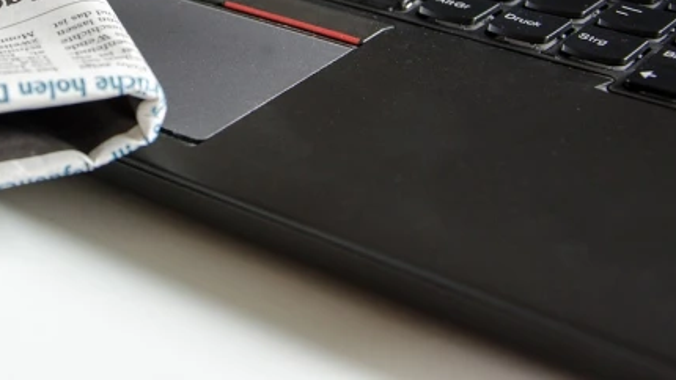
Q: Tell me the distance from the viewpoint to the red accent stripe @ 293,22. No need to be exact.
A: 42 cm, roughly.
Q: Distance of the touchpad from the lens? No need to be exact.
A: Approximately 41 cm.
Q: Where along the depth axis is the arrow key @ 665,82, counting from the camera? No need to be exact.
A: Depth: 38 cm.
